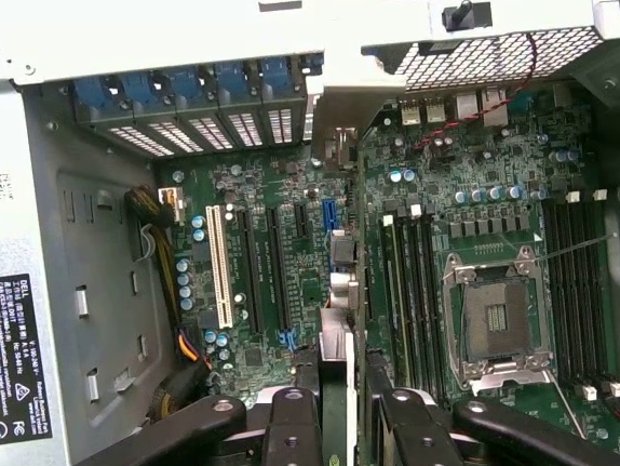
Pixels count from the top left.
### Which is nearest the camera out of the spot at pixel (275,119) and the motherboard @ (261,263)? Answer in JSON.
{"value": "spot at pixel (275,119)"}

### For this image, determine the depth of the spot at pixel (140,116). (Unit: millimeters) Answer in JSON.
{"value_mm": 200}

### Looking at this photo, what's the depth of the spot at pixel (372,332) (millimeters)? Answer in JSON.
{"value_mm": 311}

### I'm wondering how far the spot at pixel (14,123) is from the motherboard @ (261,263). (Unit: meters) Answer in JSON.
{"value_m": 0.178}

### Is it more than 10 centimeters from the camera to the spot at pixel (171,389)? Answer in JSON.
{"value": true}

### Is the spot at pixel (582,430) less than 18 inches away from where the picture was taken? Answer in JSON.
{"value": true}

